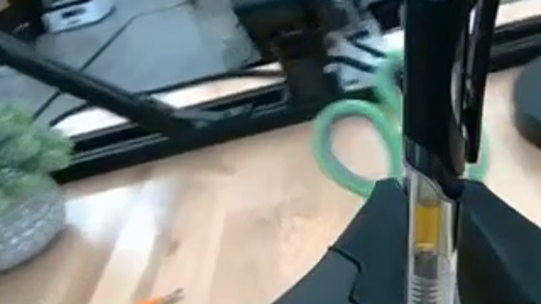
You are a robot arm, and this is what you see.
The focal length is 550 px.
Give an estimate of the distance between the point at (298, 225) and the pen near (437, 54). Measure in metres.
around 0.35 m
ok so the pen near (437, 54) and the point at (166, 34), which one is further away from the camera in this shot
the point at (166, 34)
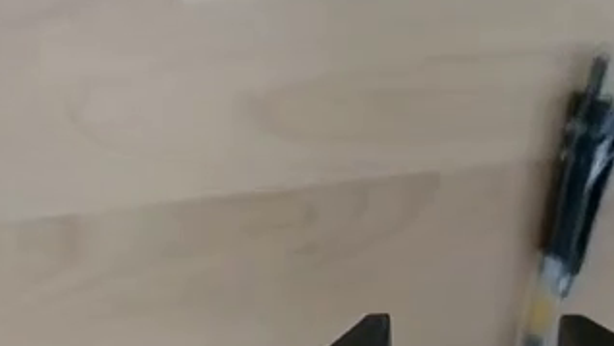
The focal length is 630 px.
Give an estimate of the distance between the point at (240, 298) and the point at (265, 6). Measure in metres.
around 0.08 m
ok so the point at (460, 8) and the point at (64, 323), which one is further away from the camera in this shot
the point at (64, 323)
